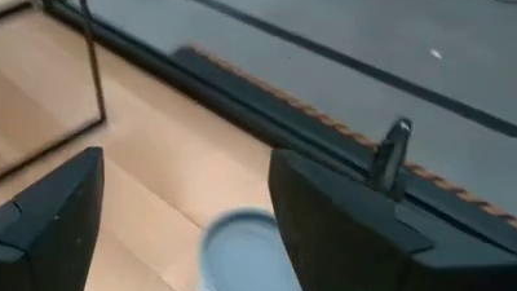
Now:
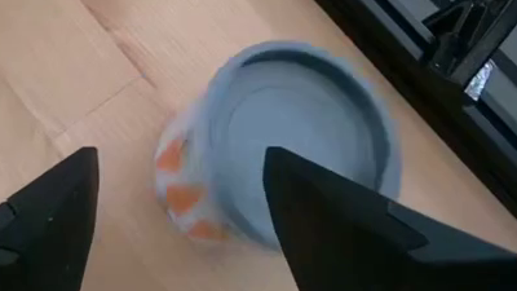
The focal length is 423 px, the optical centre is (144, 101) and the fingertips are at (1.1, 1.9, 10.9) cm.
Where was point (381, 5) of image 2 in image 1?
[331, 156]
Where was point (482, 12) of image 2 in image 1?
[393, 145]
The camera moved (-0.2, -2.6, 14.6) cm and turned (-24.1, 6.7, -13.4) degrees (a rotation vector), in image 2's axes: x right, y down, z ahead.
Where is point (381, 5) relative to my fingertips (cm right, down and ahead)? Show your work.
Same point in image 1: (331, 156)
Lens distortion: small
Corrected for the turn = (331, 156) rotated by (24.1, -6.7, 13.4) degrees = (280, 13)
Parallax in x = 280 - 381 = -101 px
Pixels from centre = 280 - 144 = 136 px
Depth = (focal length × move right - pixels from centre × move ahead) / parallax = (423 × (-0.2) - 136 × 14.6) / (-101) = (-84.6 - 1985.6) / (-101) = -2070.2 / (-101) = 20.5 cm
Right of the camera = (x - centre x) × depth / focal length = (381 - 144) × 20.5 / 423 = 11.5 cm
Down from the camera = (y - centre y) × depth / focal length = (5 - 101) × 20.5 / 423 = -4.7 cm
From the fingertips = (right, down, depth) - fingertips = (11.5, -4.7, 20.5) - (1.1, 1.9, 10.9) = (10.4, -6.6, 9.6) cm
Between the fingers? no
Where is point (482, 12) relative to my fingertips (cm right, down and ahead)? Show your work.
Same point in image 1: (393, 145)
Lens distortion: small
Corrected for the turn = (393, 145) rotated by (24.1, -6.7, 13.4) degrees = (339, 17)
Parallax in x = 339 - 482 = -143 px
Pixels from centre = 339 - 144 = 195 px
Depth = (focal length × move right - pixels from centre × move ahead) / parallax = (423 × (-0.2) - 195 × 14.6) / (-143) = (-84.6 - 2847) / (-143) = -2931.6 / (-143) = 20.5 cm
Right of the camera ≈ 16.6 cm
Down from the camera ≈ -4.4 cm
From the fingertips = (right, down, depth) - fingertips = (16.6, -4.4, 20.5) - (1.1, 1.9, 10.9) = (15.5, -6.3, 9.6) cm
Between the fingers? no
